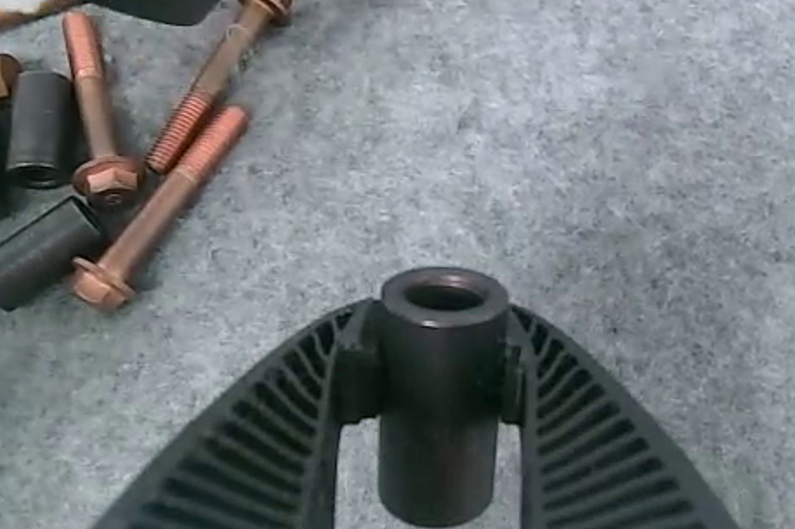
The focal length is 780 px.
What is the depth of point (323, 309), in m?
0.237
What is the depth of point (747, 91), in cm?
26.8
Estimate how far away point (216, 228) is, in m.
0.247
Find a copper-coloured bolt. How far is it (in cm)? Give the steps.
Location: (98, 281)
Edges: (83, 299), (238, 140)
Size in the image = √((238 − 83)² + (299 − 140)²) = 222 px
Actual size ≈ 6.7 cm
Distance = focal length × actual size / size in the image = 780 × 6.7 / 222 = 23.5 cm
